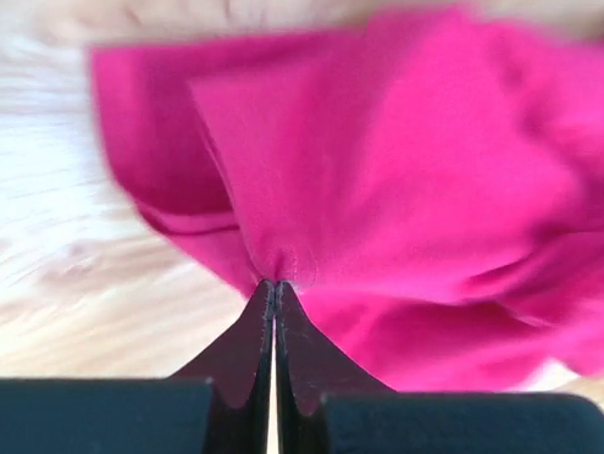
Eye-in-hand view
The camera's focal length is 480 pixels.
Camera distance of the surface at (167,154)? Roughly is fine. I'd estimate 0.21m.
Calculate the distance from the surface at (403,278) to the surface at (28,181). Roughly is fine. The distance is about 0.17m.
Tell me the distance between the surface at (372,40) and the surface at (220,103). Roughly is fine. About 0.07m apart.
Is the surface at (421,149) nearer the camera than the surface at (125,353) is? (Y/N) Y
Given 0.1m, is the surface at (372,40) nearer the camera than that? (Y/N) N
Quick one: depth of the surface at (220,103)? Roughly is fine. I'd say 0.19m.
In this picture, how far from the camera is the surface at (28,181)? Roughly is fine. It's roughly 0.20m from the lens.
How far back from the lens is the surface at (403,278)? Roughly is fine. Close to 0.21m.
